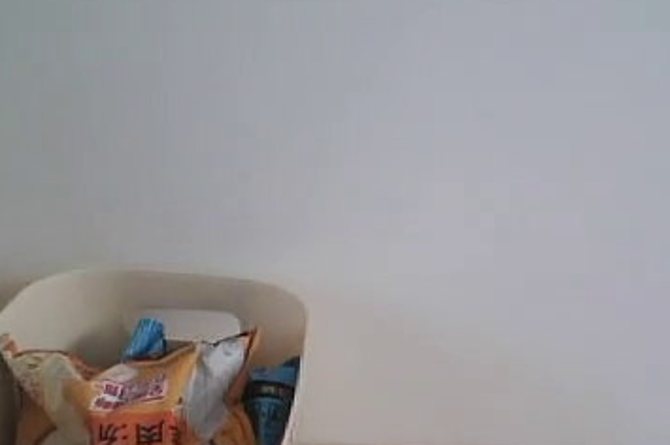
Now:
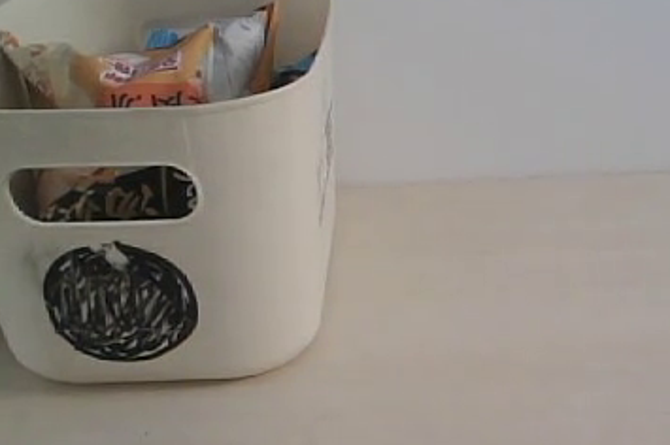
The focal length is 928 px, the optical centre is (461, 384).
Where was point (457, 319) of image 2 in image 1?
out of view
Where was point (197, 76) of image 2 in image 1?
[179, 402]
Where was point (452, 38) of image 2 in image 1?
[410, 339]
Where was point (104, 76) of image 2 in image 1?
[95, 403]
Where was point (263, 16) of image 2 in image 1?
[244, 341]
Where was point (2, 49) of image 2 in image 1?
[1, 355]
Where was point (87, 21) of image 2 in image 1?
[82, 308]
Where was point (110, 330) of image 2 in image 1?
out of view
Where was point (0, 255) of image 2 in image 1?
out of view
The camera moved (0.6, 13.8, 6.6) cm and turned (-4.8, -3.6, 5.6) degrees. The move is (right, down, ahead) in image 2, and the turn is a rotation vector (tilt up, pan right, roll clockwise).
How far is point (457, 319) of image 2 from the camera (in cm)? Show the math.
In image 1: out of view, so can't triangulate
Depth ≈ 51.2 cm
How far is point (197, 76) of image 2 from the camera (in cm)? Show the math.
In image 1: (179, 402)
Lens distortion: small
Corrected for the turn = (179, 402) rotated by (4.8, 3.6, -5.6) degrees = (241, 349)
Disparity in y = 349 − 76 = 273 px
Pixels from centre = 349 − 384 = -35 px
Depth = (focal length × move down − pixels from centre × move ahead) / disparity = (928 × 13.8 − (-35) × 6.6) / 273 = (12806.4 − (-231)) / 273 = 13037.4 / 273 = 47.8 cm
